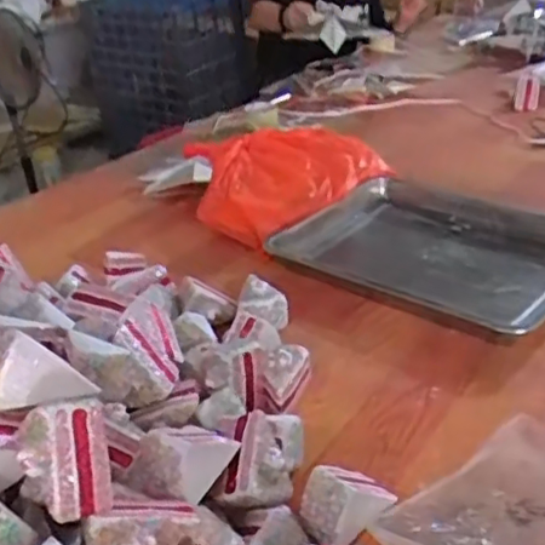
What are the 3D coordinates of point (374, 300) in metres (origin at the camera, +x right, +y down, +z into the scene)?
(0.144, 0.040, 1.031)

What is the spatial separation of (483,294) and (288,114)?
2.641ft

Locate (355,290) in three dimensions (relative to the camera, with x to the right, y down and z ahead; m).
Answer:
(0.119, 0.025, 1.049)

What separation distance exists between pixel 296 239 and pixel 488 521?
563mm

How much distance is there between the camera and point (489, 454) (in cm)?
74.7

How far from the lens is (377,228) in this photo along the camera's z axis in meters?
1.231

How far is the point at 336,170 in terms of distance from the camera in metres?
1.274

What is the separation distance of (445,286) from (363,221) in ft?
0.716

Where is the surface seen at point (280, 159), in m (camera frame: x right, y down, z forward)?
(0.014, -0.197, 1.284)

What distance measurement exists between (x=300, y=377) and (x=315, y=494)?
19.6cm

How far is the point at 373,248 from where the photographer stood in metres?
1.165

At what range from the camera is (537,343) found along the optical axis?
0.916 meters

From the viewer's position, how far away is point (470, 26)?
7.395 feet

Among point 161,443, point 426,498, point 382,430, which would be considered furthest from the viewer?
point 382,430

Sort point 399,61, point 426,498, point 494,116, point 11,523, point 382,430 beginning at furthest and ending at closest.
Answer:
point 399,61 > point 494,116 > point 382,430 > point 426,498 > point 11,523

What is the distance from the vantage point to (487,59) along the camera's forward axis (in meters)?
1.984

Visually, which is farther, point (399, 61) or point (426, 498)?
point (399, 61)

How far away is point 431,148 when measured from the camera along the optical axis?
1.568 metres

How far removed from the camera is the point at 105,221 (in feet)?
4.297

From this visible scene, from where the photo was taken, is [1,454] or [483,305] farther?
[483,305]

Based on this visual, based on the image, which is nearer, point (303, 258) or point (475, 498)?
point (475, 498)

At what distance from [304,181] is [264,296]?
0.327 m

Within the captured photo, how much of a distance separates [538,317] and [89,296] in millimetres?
579
